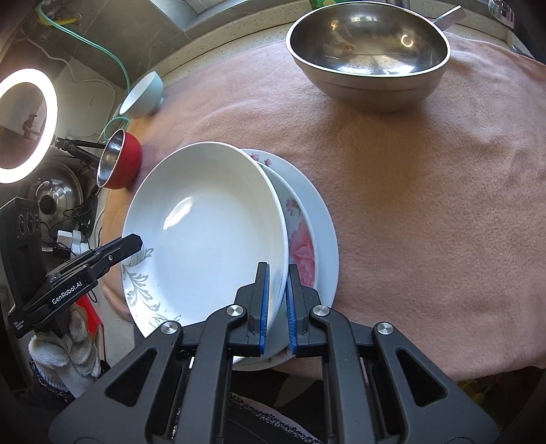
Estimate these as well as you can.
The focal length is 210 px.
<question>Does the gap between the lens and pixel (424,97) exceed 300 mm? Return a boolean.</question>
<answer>False</answer>
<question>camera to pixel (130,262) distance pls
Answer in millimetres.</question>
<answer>Around 178 mm</answer>
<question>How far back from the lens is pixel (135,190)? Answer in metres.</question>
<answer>Around 0.300 m</answer>
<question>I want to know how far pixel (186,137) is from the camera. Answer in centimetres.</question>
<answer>Around 26.5 cm</answer>
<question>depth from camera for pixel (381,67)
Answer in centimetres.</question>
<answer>Around 13.5 cm</answer>
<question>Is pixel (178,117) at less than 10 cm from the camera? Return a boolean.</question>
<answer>False</answer>
